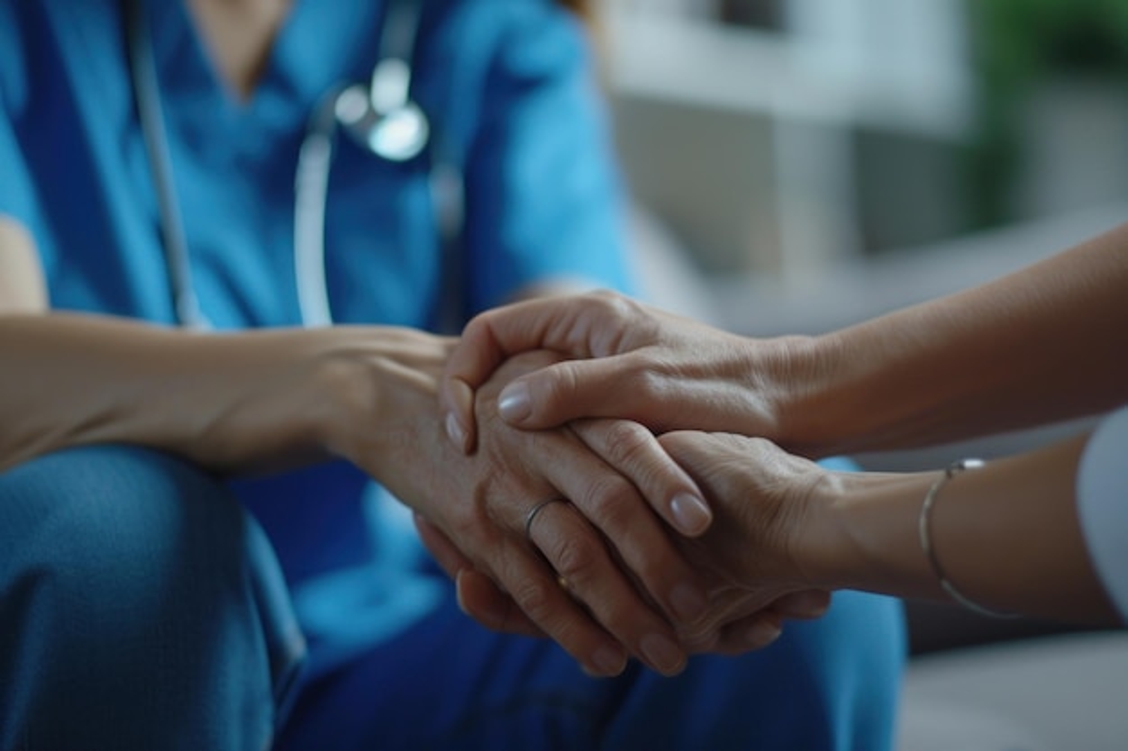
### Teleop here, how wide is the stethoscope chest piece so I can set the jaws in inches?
1.8 in

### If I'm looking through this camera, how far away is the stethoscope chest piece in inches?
52.1 in

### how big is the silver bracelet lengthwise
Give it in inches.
2.2 in

